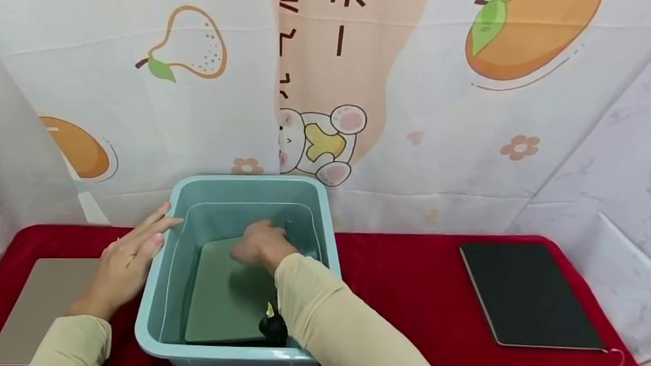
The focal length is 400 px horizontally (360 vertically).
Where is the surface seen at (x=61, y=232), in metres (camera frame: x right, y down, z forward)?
(-0.501, 0.101, 0.693)

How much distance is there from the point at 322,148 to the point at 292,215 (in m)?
0.126

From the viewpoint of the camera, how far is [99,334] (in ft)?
1.327

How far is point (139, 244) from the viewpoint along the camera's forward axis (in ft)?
1.553

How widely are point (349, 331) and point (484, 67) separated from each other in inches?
16.28

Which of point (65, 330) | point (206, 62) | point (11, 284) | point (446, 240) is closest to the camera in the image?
point (65, 330)

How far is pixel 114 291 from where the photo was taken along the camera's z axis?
449 millimetres

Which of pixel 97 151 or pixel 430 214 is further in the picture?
pixel 430 214

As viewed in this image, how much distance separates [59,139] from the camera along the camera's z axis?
0.555 m

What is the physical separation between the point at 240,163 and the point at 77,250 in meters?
0.378

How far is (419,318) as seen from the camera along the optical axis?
2.086ft

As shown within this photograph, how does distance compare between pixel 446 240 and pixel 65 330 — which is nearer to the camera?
pixel 65 330

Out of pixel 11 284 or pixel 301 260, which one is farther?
pixel 11 284

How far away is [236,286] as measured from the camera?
589 millimetres

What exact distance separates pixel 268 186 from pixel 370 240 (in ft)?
0.816

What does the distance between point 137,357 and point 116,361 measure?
0.031 m

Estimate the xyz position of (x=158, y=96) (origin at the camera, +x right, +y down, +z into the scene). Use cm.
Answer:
(-22.8, -13.3, 54.2)

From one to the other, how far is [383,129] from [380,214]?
0.195 meters

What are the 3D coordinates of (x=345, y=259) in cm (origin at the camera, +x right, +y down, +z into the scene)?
(3.6, 15.2, 72.3)

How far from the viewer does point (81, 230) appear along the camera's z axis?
71.7 cm

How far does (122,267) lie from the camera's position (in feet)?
1.509

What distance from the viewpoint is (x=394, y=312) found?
0.642 meters

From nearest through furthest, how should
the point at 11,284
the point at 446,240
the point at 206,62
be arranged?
the point at 206,62, the point at 11,284, the point at 446,240
